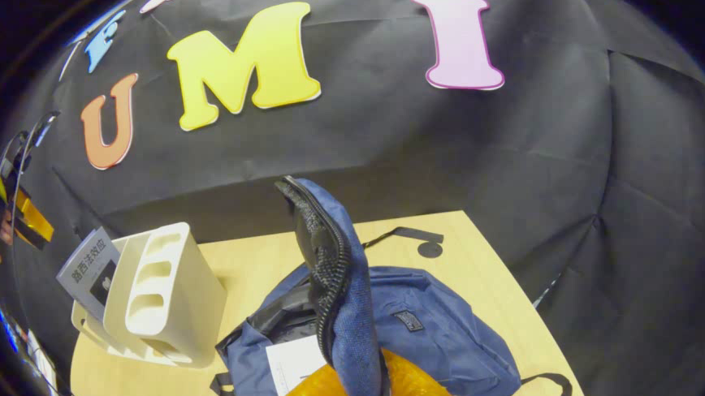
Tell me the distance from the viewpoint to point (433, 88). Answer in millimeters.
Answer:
I'd say 531 mm.
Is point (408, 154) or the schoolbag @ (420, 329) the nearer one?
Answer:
The schoolbag @ (420, 329), it seems.
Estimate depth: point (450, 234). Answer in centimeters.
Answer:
Somewhere near 62.7 cm.
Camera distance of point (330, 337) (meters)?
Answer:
That's 0.084 m.
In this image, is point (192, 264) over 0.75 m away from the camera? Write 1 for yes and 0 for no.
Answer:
0
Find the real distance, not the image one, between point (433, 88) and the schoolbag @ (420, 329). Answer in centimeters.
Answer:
It comes to 53.8 cm.
